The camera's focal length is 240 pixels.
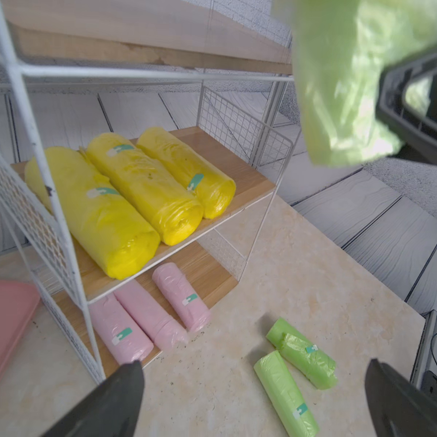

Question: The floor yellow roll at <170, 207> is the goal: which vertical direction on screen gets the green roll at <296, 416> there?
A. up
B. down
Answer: A.

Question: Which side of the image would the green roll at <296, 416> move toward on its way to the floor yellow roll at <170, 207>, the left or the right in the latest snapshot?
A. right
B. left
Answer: B.

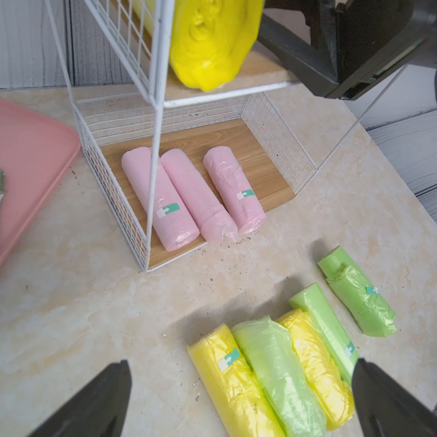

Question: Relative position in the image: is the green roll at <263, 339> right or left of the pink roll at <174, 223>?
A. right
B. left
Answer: A.

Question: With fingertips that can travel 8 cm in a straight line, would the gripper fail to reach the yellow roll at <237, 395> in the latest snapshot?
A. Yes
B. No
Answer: A.

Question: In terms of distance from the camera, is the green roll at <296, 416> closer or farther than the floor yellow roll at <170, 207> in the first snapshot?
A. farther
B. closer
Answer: A.

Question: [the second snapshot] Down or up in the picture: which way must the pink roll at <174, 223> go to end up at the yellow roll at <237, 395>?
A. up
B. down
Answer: B.

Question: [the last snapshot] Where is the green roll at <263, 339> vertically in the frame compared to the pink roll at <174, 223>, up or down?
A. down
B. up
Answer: A.

